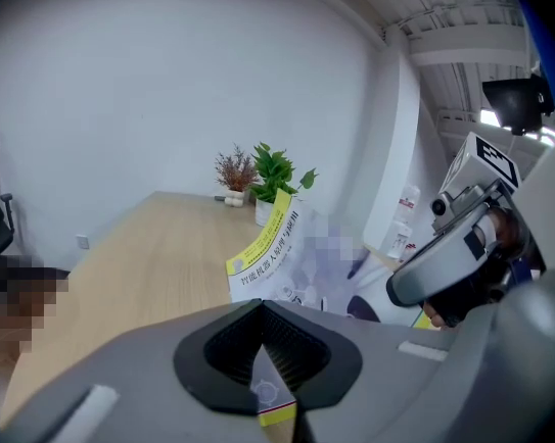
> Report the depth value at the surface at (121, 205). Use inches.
24.2
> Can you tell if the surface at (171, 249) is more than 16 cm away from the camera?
yep
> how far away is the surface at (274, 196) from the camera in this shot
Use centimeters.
53.7
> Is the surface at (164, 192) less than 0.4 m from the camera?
nope
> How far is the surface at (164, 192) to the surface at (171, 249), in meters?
0.591
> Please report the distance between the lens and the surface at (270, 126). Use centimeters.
85.9
